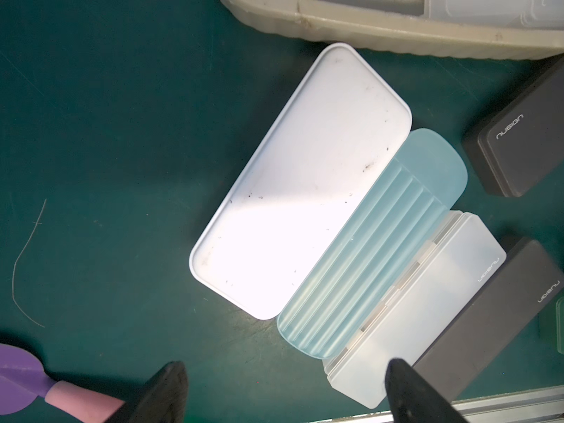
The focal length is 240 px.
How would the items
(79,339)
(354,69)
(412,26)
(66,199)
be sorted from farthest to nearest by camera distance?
(79,339) → (66,199) → (354,69) → (412,26)

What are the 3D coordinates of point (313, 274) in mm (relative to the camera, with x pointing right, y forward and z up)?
(29, 212, -54)

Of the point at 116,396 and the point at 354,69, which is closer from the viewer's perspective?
the point at 354,69

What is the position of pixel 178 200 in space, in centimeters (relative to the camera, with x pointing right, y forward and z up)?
(-8.6, 20.2, 0.8)

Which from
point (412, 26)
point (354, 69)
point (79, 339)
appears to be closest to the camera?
point (412, 26)

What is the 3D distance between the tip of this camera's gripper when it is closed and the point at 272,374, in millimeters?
182

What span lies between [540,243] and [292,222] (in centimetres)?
28.3

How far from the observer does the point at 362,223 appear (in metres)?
0.206

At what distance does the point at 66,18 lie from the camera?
174 millimetres

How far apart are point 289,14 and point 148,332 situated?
0.258 meters

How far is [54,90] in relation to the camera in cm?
18.1

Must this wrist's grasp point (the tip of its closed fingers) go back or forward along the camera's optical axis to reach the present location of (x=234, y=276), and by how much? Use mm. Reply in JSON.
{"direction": "forward", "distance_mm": 98}

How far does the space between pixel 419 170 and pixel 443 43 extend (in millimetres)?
86

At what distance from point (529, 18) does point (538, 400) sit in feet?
1.365

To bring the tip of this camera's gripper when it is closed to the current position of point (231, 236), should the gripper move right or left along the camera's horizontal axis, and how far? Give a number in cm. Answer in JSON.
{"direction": "left", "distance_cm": 4.2}

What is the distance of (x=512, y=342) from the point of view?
0.273 meters

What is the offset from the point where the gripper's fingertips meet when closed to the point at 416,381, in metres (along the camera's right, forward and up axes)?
(0.040, -0.021, 0.003)

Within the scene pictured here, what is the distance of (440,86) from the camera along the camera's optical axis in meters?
0.208

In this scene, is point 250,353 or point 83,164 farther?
point 250,353

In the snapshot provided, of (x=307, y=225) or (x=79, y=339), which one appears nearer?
(x=307, y=225)

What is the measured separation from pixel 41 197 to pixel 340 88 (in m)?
0.243

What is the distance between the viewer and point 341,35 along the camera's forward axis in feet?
0.504

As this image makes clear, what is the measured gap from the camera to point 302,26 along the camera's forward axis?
0.143 meters

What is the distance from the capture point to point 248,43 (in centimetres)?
18.6

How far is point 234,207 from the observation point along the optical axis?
7.20 inches

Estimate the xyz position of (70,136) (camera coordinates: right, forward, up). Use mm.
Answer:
(-160, 186, 53)

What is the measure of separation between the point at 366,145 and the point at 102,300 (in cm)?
25.5
